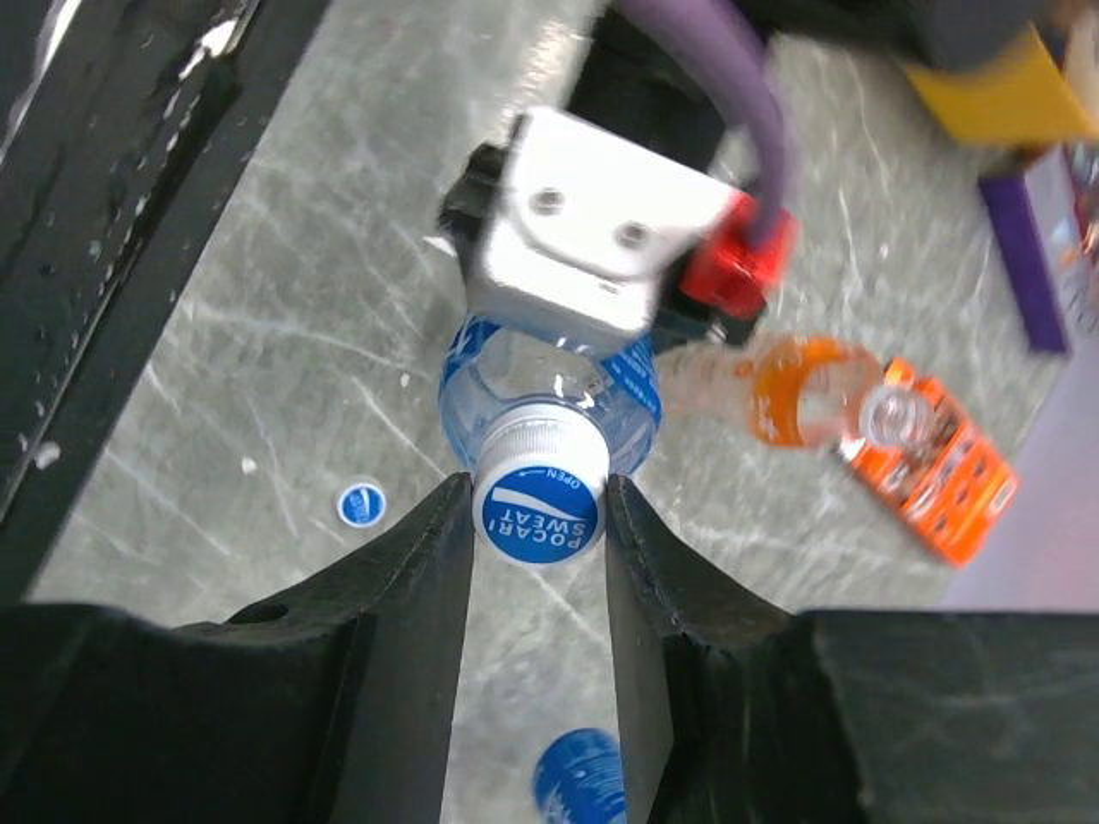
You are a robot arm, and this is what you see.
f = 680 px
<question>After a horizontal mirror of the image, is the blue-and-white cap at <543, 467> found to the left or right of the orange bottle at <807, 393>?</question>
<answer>Right.</answer>
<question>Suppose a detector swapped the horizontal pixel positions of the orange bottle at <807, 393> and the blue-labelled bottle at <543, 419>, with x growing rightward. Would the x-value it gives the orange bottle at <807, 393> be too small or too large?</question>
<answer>Too small.</answer>
